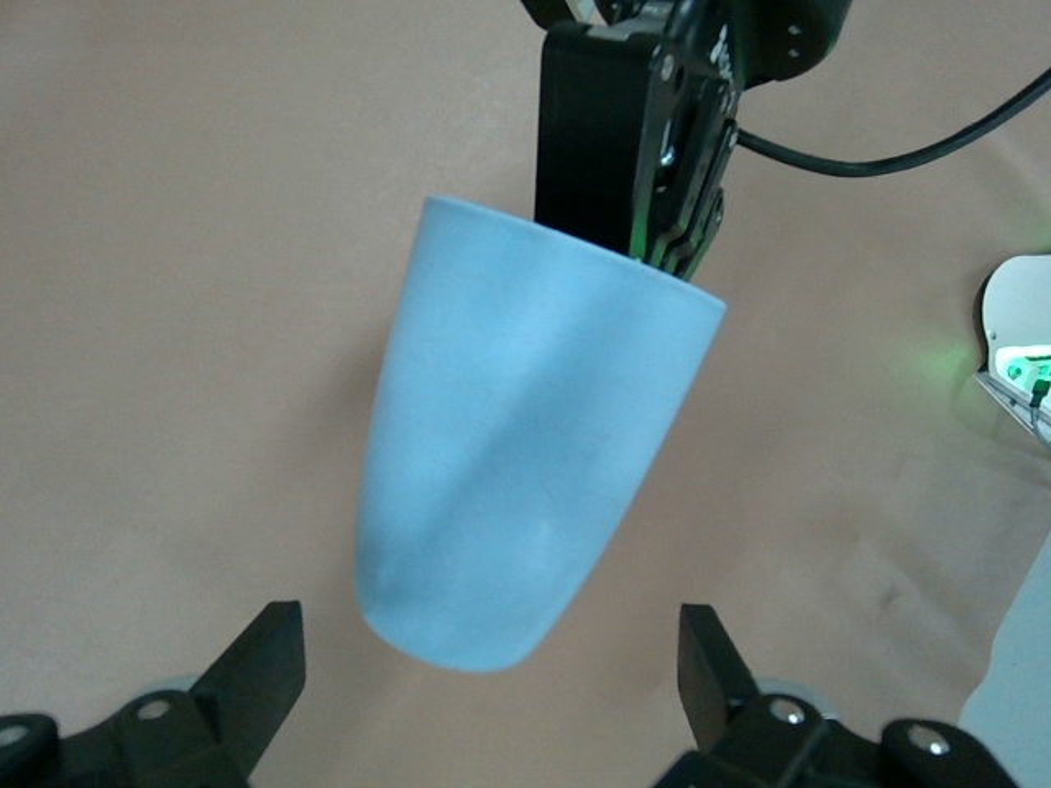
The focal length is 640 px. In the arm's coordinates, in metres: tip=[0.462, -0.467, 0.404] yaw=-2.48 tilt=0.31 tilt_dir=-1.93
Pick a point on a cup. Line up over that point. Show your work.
Cup: pixel (546, 353)
Spot straight below the gripper: (490, 641)
Error right in the image ≈ 0.002 m
Error up in the image ≈ 0.067 m
Image right, in the arm's axes = (cos(yaw), sin(yaw)) = (cos(-2.48), sin(-2.48)) = (-0.789, -0.614)
Image up, in the arm's axes = (-sin(yaw), cos(yaw)) = (0.614, -0.789)
Move = error right × image right + error up × image up = 0.002 × (-0.789, -0.614) + 0.067 × (0.614, -0.789) = (0.040, -0.054) m
New position = tip + move = (0.462, -0.467) + (0.040, -0.054) = (0.502, -0.521) m
Distance to move = √(0.040² + (-0.054)²) = 0.067 m
Lined up to begin with (within 0.02 m)? 0.067 ≥ 0.02, so no
